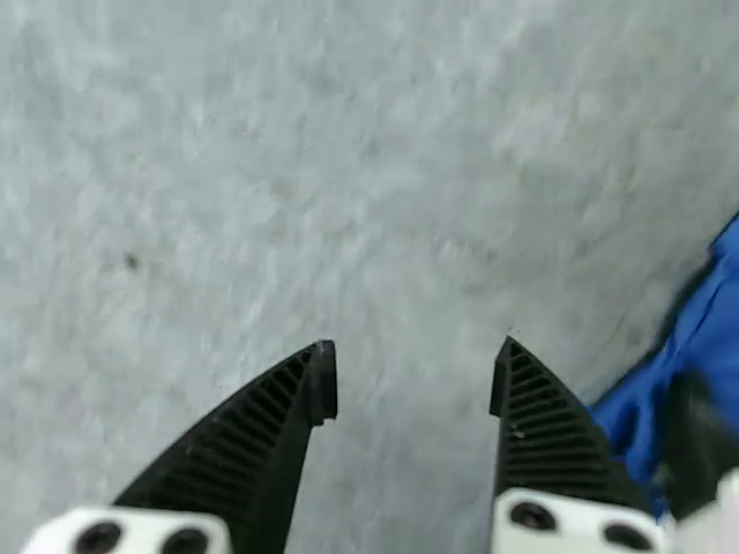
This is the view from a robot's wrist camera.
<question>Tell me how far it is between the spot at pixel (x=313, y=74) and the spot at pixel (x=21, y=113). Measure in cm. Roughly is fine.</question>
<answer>Just about 11 cm.</answer>
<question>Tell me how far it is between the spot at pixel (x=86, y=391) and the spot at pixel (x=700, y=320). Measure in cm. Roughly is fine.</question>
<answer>Just about 25 cm.</answer>
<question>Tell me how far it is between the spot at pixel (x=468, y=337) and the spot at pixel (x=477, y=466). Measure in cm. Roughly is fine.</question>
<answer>Just about 7 cm.</answer>
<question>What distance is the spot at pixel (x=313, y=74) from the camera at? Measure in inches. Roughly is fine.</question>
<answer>Maybe 7 in.</answer>
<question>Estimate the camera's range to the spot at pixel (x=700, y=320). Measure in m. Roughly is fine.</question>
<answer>Roughly 0.20 m from the viewpoint.</answer>
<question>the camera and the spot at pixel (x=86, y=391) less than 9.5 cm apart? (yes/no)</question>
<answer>No</answer>
